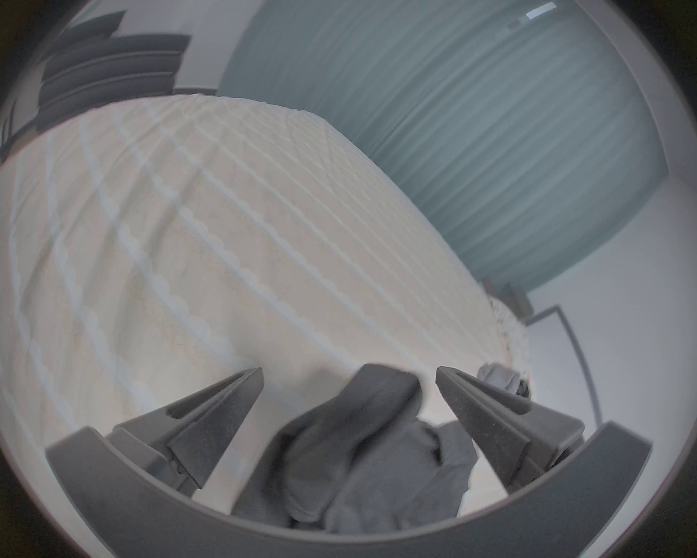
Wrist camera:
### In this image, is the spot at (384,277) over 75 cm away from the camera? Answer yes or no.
no

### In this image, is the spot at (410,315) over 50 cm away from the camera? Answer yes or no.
no

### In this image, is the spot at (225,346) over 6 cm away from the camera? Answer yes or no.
yes

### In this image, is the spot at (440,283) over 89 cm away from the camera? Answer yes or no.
no

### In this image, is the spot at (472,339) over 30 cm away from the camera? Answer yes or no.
yes

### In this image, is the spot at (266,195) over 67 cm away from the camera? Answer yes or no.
no

